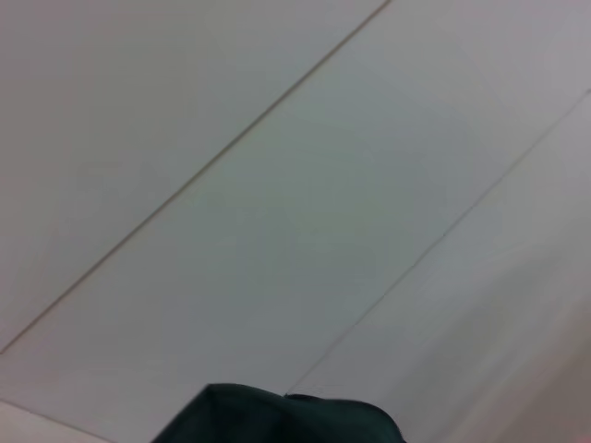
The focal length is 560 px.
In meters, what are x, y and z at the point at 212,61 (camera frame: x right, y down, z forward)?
(-0.055, -0.116, 0.402)

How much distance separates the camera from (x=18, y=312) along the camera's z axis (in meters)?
0.420

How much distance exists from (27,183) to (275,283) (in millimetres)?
274

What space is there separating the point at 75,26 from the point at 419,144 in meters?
0.368

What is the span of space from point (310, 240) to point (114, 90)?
26.4 centimetres

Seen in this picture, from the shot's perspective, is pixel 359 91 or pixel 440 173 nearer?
pixel 359 91

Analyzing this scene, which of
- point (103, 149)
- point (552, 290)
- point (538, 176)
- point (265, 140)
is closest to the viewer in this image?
point (103, 149)

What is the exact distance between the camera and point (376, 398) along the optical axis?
0.866m

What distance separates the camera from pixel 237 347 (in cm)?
59.9

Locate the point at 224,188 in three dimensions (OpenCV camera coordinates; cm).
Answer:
(-5.4, -3.0, 47.1)

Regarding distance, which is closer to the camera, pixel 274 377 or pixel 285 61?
pixel 285 61

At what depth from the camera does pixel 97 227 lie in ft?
1.378

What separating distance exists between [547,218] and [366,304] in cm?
36.8

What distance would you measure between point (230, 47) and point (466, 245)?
492 mm

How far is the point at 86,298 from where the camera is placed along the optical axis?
450mm

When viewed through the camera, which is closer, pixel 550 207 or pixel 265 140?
pixel 265 140

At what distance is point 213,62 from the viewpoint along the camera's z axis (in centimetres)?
40.3

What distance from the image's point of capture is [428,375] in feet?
3.073

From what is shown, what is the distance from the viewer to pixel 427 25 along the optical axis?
50.9cm

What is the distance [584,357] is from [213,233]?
1.317 metres

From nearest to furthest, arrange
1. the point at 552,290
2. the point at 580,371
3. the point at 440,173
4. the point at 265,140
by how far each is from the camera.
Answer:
the point at 265,140 < the point at 440,173 < the point at 552,290 < the point at 580,371

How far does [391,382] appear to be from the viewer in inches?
34.17

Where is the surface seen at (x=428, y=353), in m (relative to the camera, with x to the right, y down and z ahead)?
(0.220, 0.206, 0.892)
